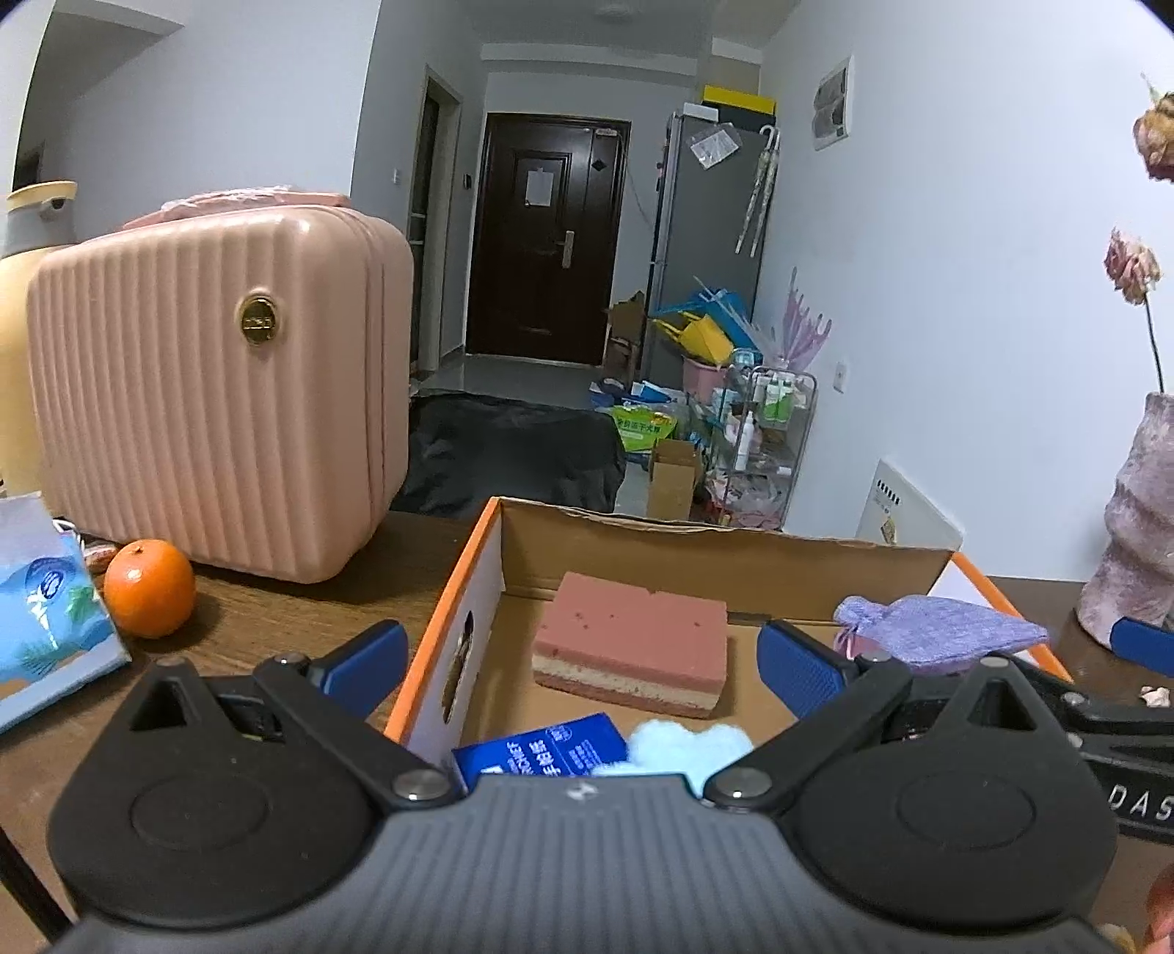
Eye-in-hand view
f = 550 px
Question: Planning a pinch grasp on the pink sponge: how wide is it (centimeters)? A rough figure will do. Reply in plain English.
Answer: I'd say 10 cm.

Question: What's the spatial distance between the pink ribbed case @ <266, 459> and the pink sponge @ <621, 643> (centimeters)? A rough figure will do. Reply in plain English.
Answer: Just about 22 cm.

